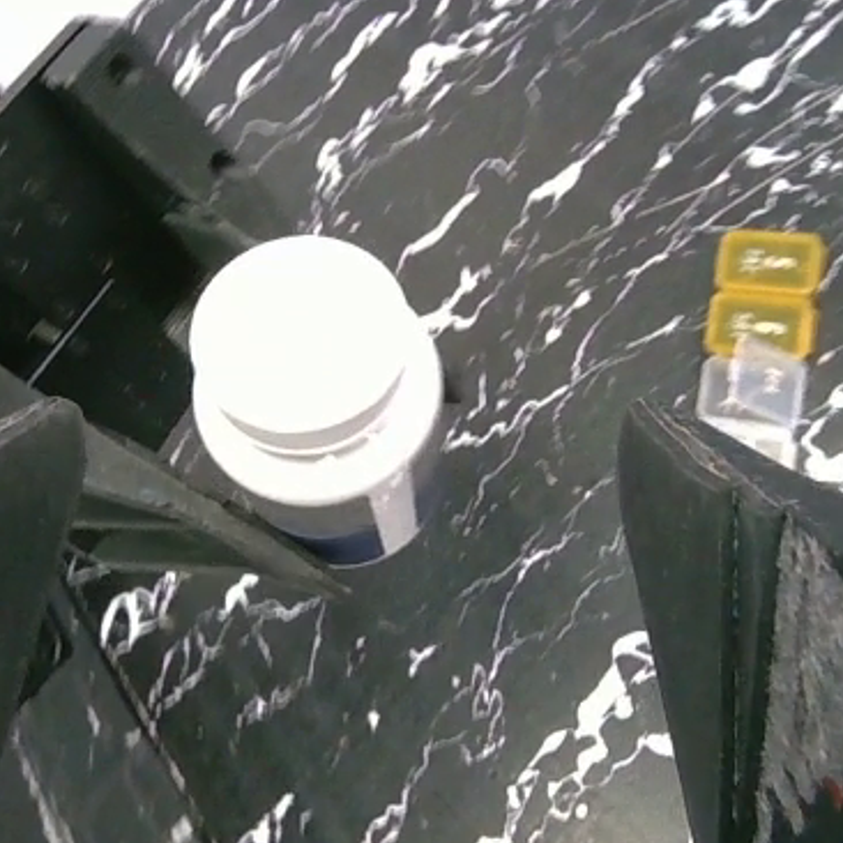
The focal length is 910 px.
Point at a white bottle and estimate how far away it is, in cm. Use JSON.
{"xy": [316, 385], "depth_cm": 15.7}
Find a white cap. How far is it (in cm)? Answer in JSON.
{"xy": [300, 328], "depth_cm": 16.1}
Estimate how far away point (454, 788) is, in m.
0.382
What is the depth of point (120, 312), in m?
0.237
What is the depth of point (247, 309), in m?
0.162
